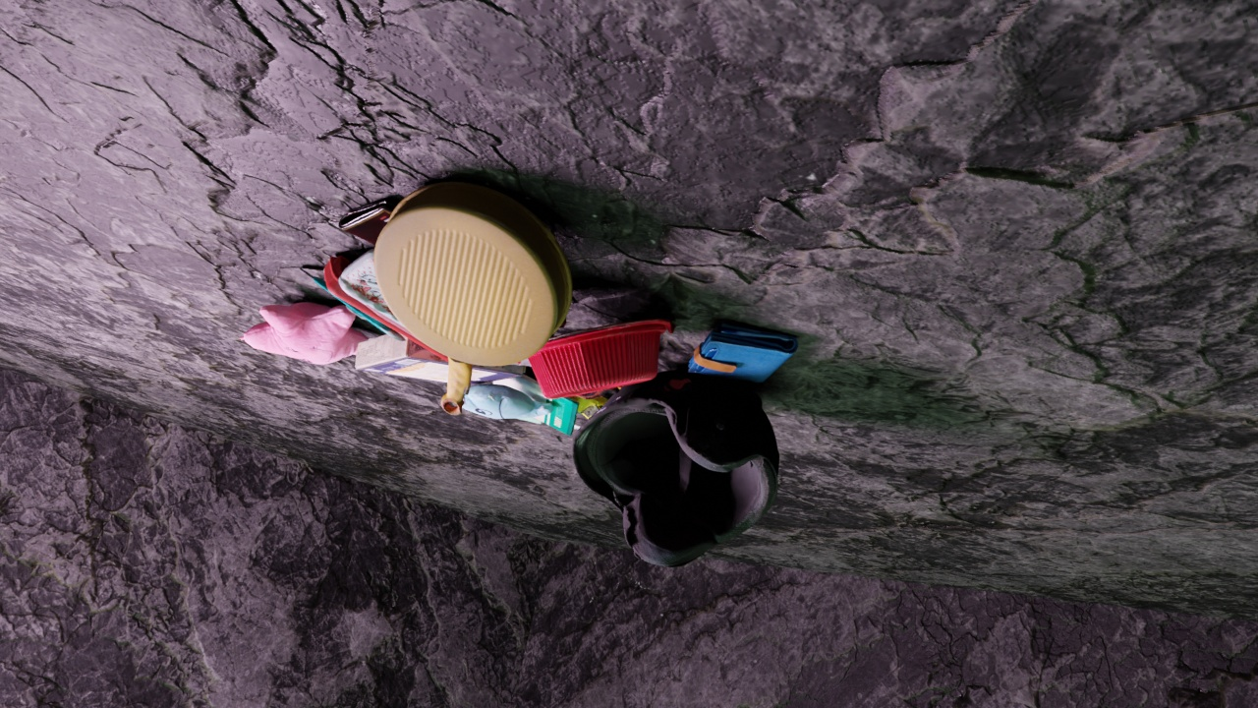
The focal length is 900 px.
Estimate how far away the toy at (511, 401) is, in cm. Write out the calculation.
Edges: (464, 397), (548, 410)
Physical span across the view ≈ 13.0 cm
Span in pixels = √((548 - 464)² + (410 - 397)²) = 85 px
Distance = focal length × physical span / span in pixels = 900 × 13.0 / 85 = 137.6 cm
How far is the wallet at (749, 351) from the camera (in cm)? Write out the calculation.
Edges: (699, 344), (790, 357)
Physical span across the view ≈ 11.0 cm
Span in pixels = √((790 - 699)² + (357 - 344)²) = 92 px
Distance = focal length × physical span / span in pixels = 900 × 11.0 / 92 = 107.6 cm
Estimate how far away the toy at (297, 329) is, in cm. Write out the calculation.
Edges: (253, 326), (367, 339)
Physical span across the view ≈ 16.7 cm
Span in pixels = √((367 - 253)² + (339 - 326)²) = 115 px
Distance = focal length × physical span / span in pixels = 900 × 16.7 / 115 = 130.7 cm
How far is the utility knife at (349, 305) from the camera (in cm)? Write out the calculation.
Edges: (305, 268), (389, 335)
Physical span across the view ≈ 13.5 cm
Span in pixels = √((389 - 305)² + (335 - 268)²) = 107 px
Distance = focal length × physical span / span in pixels = 900 × 13.5 / 107 = 113.6 cm
